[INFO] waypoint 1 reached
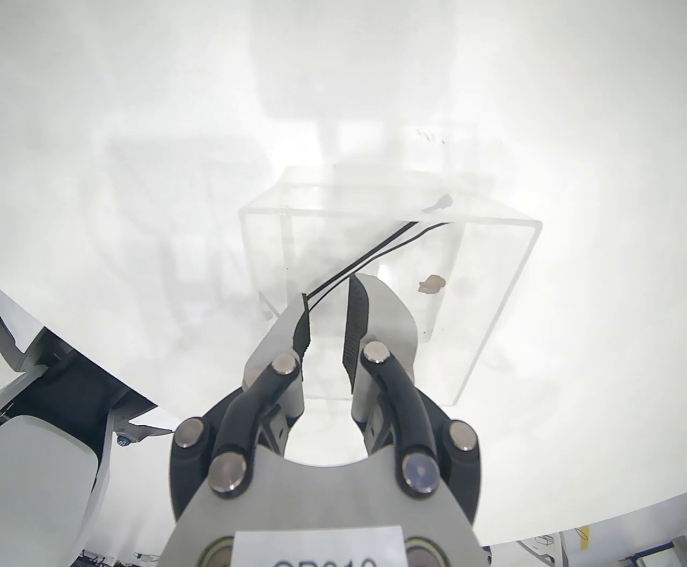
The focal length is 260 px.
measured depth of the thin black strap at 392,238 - 12.5 cm
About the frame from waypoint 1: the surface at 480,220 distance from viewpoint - 12.0 cm
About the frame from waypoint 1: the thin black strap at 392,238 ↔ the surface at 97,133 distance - 14.4 cm
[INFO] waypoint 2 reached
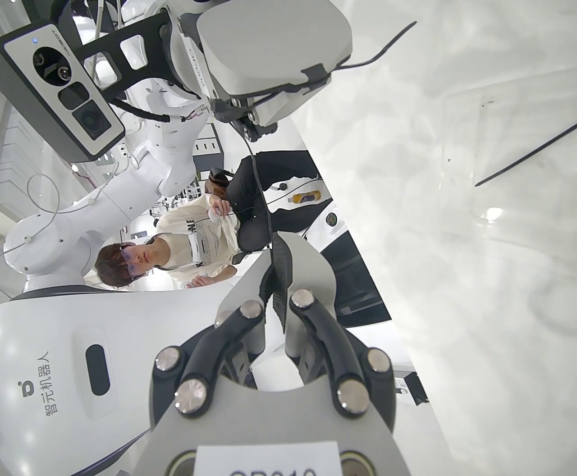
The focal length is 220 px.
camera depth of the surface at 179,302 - 45.0 cm
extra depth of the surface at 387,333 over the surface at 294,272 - 58.4 cm
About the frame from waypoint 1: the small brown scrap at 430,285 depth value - 14.2 cm
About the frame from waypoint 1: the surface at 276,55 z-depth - 9.1 cm
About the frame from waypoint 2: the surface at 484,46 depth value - 12.6 cm
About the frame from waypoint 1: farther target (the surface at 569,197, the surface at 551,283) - The surface at 551,283
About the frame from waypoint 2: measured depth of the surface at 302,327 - 8.1 cm
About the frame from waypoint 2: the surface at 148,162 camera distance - 40.9 cm
